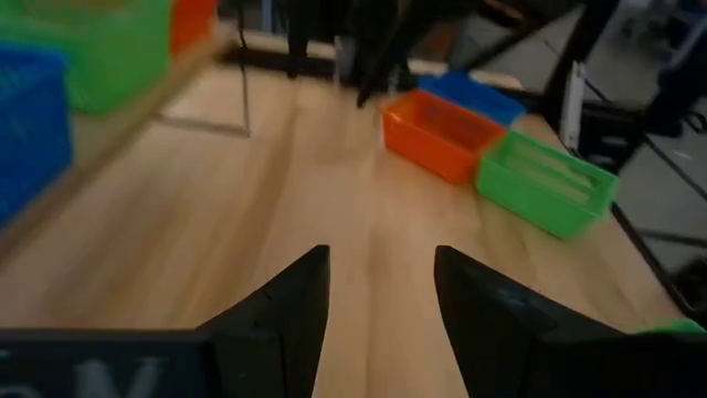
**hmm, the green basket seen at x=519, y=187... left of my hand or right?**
Should be right.

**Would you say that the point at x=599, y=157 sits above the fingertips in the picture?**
Yes.

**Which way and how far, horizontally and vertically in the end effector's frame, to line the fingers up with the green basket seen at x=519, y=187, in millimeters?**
To line the gripper up with the green basket seen at x=519, y=187 in its own frame, it should move 195 mm right and 80 mm down.

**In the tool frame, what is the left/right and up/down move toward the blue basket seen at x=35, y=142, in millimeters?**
To line the gripper up with the blue basket seen at x=35, y=142 in its own frame, it should move 169 mm left and 24 mm up.

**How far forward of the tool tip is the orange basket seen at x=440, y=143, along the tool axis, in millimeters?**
Looks like 375 mm.

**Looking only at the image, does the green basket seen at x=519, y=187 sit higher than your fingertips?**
Yes.

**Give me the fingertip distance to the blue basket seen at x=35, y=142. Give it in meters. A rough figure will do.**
About 0.19 m from the blue basket seen at x=35, y=142.

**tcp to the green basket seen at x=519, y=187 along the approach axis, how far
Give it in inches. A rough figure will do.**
Something like 13 in.

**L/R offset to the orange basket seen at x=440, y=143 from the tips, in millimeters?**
For the orange basket seen at x=440, y=143: 100 mm right.

